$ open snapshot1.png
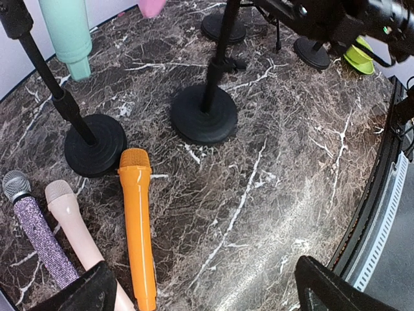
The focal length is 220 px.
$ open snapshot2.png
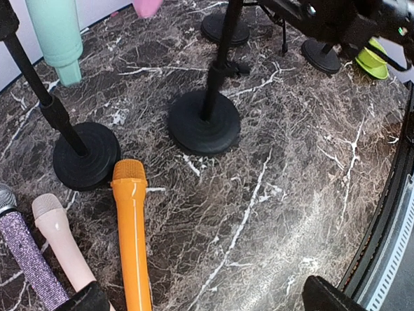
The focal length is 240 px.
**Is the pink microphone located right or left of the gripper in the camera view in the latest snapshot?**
left

